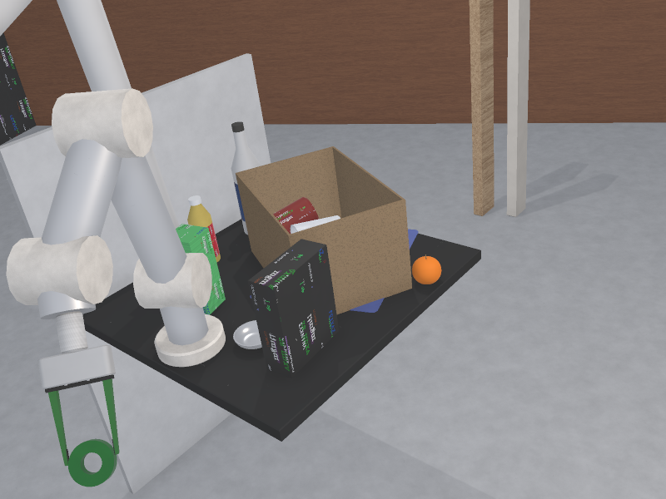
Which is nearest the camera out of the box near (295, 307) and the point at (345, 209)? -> box near (295, 307)
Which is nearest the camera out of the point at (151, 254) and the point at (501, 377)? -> point at (151, 254)
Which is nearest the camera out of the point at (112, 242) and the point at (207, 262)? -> point at (207, 262)
